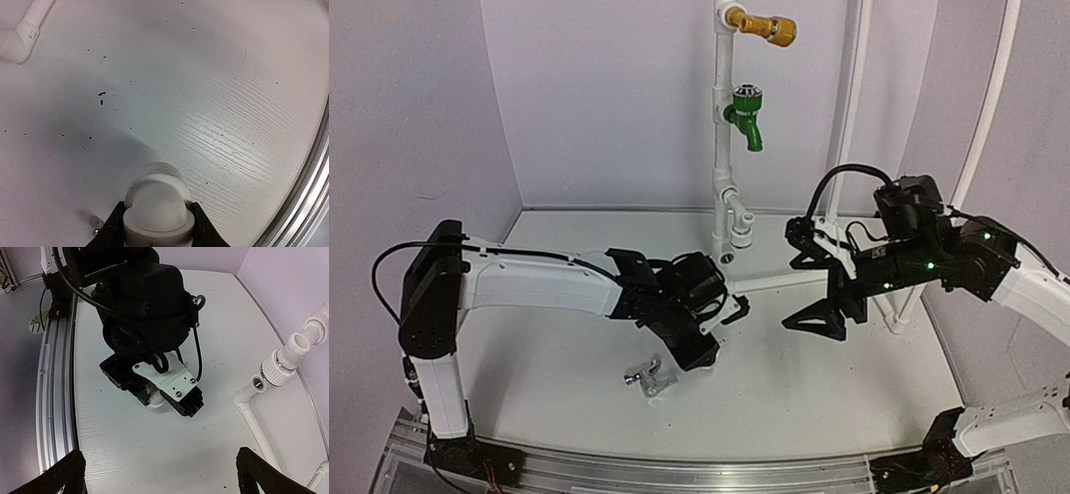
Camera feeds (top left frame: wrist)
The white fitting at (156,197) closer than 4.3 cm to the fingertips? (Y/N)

Y

